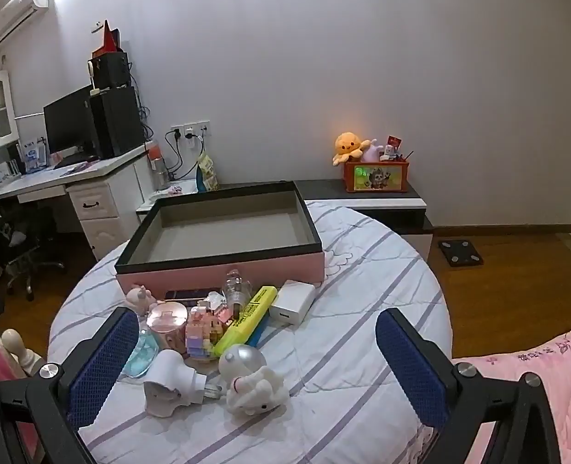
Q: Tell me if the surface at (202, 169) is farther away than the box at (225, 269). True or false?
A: True.
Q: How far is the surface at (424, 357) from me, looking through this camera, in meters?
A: 0.075 m.
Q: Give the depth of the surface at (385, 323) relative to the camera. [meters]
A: Maybe 0.104 m.
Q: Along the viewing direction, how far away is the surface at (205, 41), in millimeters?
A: The surface at (205, 41) sits about 1252 mm away.
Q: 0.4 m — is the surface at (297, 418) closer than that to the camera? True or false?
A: True.
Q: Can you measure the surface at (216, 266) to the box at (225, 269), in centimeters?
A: approx 1.1 cm
